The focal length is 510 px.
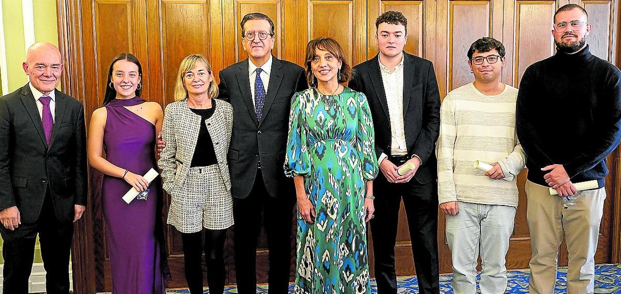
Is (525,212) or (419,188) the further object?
(525,212)

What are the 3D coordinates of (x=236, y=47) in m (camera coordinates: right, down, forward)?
(-0.49, -0.66, 3.38)

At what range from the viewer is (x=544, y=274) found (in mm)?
2764

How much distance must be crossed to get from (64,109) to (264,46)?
1107 millimetres

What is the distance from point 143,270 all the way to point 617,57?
11.7 ft

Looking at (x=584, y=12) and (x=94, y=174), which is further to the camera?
(x=94, y=174)

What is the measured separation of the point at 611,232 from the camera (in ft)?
12.6

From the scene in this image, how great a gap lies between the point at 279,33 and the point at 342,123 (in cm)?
116

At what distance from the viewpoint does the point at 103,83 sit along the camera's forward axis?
3.31 metres

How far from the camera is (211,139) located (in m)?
2.61

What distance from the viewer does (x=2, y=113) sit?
2.56m

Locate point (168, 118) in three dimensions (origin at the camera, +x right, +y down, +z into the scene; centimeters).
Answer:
(-73, -15, 261)

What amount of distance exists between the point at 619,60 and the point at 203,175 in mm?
3123

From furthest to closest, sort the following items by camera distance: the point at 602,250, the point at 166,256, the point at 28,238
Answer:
1. the point at 602,250
2. the point at 166,256
3. the point at 28,238

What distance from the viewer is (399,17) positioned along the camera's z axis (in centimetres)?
272

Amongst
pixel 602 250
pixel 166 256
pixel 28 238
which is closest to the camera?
pixel 28 238

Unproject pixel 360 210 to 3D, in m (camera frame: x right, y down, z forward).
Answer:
(0.25, 0.32, 2.56)

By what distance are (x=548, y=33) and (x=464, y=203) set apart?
1699mm

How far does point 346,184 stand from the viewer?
8.25 feet

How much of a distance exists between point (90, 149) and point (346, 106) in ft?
4.49

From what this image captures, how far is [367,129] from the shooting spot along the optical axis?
258cm

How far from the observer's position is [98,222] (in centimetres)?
340

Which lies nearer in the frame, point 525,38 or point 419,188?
point 419,188
